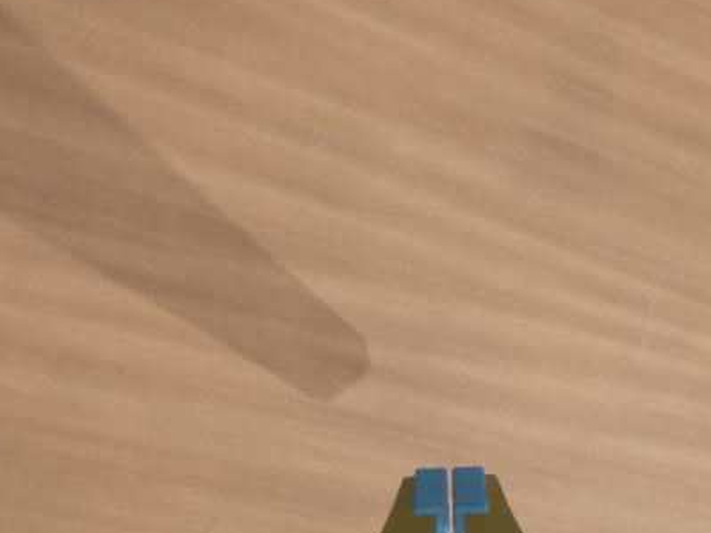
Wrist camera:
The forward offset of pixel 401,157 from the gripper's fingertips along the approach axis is 14 mm.
